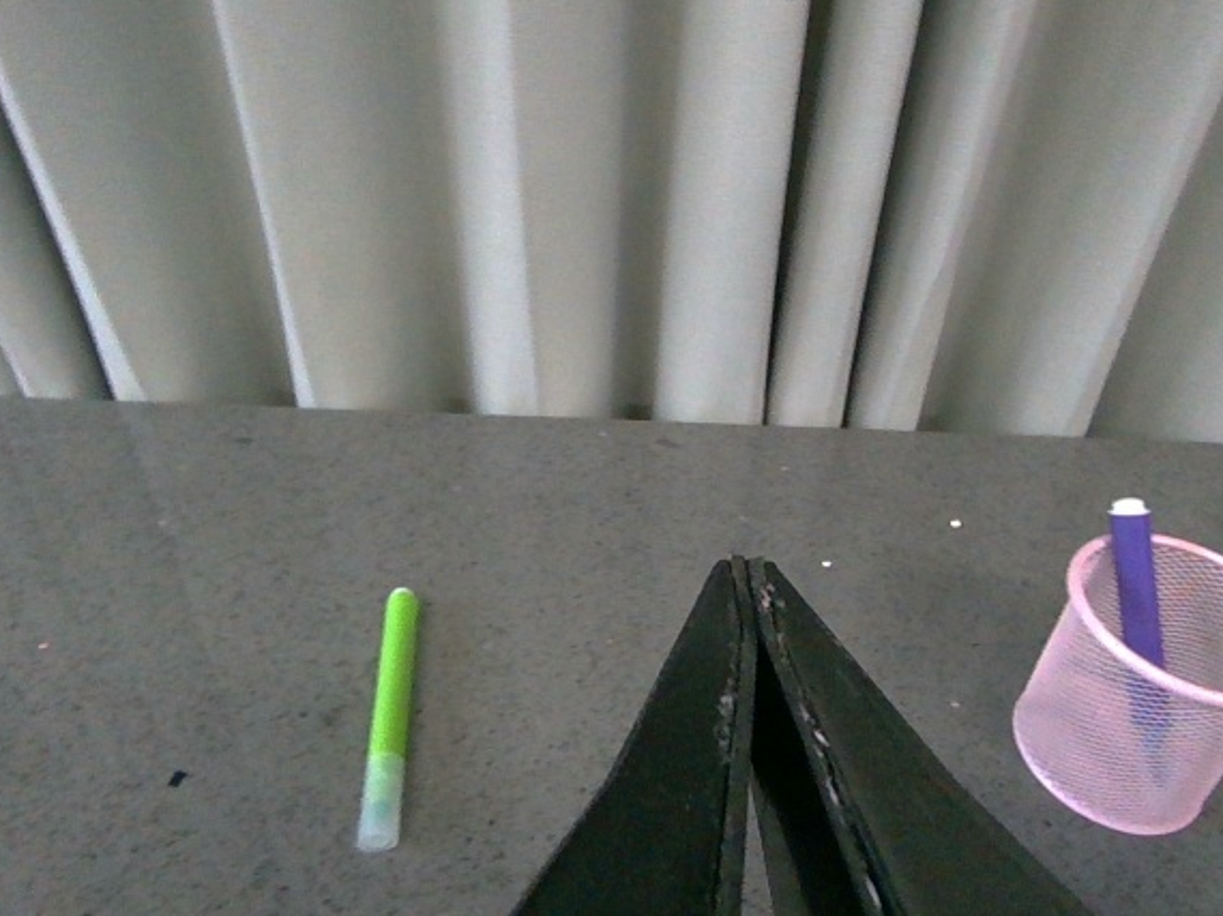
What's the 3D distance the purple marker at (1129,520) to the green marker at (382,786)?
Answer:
About 32.9 cm, straight-line.
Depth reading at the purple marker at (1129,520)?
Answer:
It's roughly 35.7 cm from the lens.
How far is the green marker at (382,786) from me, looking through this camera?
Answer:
Close to 34.9 cm.
